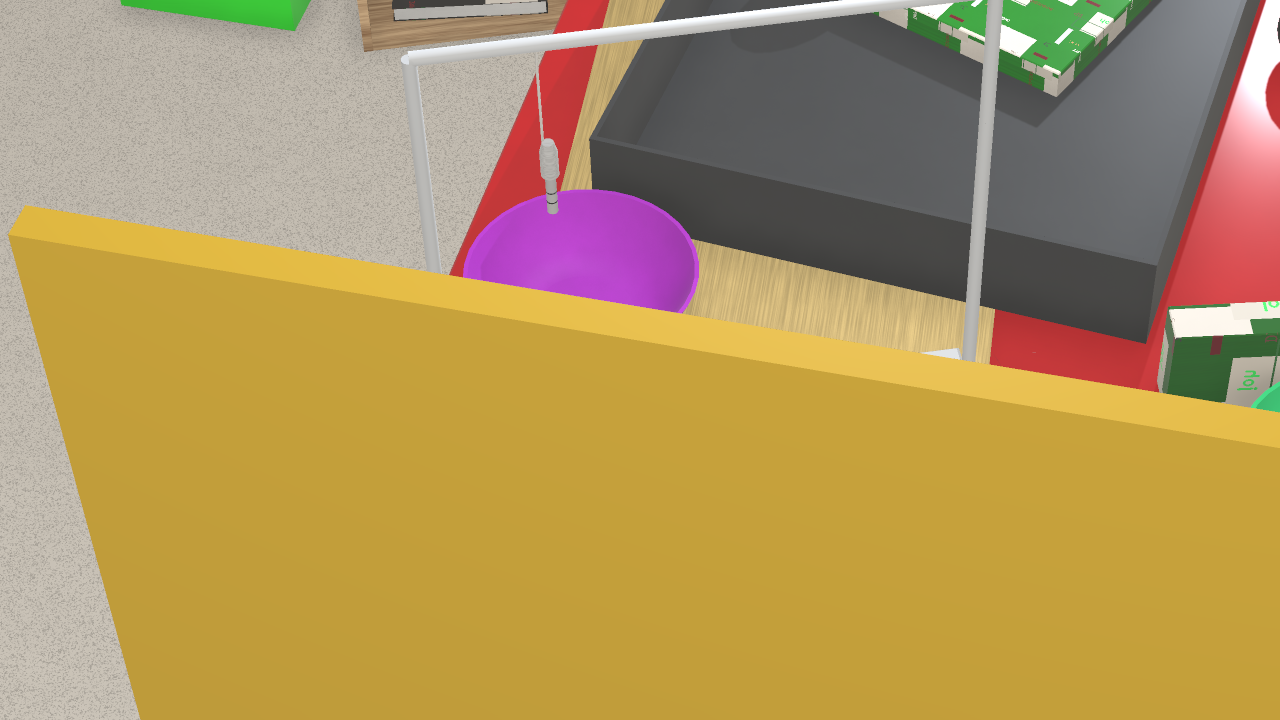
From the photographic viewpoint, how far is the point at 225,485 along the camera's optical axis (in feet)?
4.573

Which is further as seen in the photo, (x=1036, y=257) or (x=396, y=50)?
(x=396, y=50)

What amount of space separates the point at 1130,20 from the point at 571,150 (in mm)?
438

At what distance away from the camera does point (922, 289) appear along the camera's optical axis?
1.966m

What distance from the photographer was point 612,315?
1.250 m

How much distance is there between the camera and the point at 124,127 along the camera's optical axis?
3472mm

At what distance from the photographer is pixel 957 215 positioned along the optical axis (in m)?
2.014

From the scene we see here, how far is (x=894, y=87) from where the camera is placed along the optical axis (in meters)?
2.109

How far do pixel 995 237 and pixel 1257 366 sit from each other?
193mm

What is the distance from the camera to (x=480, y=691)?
4.809 feet

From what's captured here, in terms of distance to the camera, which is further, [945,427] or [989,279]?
[989,279]

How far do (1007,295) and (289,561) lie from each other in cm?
68.4

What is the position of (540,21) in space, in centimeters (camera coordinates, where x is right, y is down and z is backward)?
(-12.5, -42.4, -356.4)

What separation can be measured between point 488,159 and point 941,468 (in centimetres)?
220.4

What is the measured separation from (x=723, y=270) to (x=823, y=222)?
83 mm

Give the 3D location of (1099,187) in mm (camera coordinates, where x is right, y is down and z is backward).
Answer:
(328, -123, -2029)

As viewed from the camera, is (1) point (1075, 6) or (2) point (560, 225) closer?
(2) point (560, 225)

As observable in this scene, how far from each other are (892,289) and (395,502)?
68.0cm

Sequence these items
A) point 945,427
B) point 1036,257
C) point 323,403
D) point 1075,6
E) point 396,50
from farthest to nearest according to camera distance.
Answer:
point 396,50
point 1075,6
point 1036,257
point 323,403
point 945,427

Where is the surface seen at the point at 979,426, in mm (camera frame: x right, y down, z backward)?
(146, 29, -1223)

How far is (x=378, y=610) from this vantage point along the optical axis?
4.715 ft

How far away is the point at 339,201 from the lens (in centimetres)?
337.0

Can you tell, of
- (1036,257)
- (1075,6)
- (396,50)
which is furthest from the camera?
(396,50)
